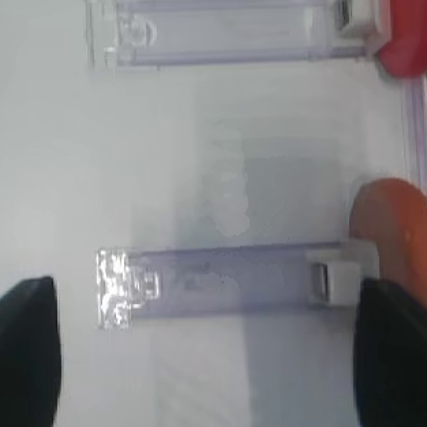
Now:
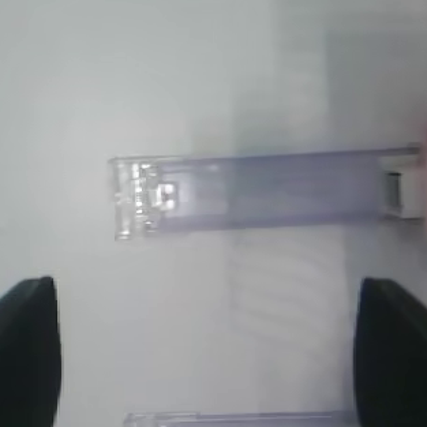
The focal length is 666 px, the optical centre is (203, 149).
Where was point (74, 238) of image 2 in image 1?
[45, 73]
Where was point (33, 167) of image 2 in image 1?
[8, 5]
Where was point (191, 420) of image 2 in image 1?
[156, 250]
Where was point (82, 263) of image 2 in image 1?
[52, 98]
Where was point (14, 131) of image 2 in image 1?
out of view
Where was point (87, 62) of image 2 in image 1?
out of view
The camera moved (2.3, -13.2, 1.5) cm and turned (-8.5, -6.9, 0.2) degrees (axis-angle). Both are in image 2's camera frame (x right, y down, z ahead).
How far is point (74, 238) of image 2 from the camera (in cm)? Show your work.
Same point in image 1: (45, 73)
Lens distortion: small
Without the rotation = (45, 73) rotated by (8.5, 6.9, -0.2) degrees = (124, -27)
Shift in y = -27 − 238 = -265 px
Pixels from centre = -27 − 149 = -176 px
Depth = (focal length × move down − pixels from centre × move ahead) / shift = (666 × (-13.2) − (-176) × 1.5) / (-265) = (-8791.2 − (-264)) / (-265) = -8527.2 / (-265) = 32.2 cm
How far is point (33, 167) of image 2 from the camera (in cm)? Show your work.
Same point in image 1: (8, 5)
Lens distortion: small
Without the rotation = (8, 5) rotated by (8.5, 6.9, -0.2) degrees = (85, -96)
Shift in y = -96 − 167 = -263 px
Pixels from centre = -96 − 149 = -245 px
Depth = (focal length × move down − pixels from centre × move ahead) / shift = (666 × (-13.2) − (-245) × 1.5) / (-263) = (-8791.2 − (-367.5)) / (-263) = -8423.7 / (-263) = 32.0 cm
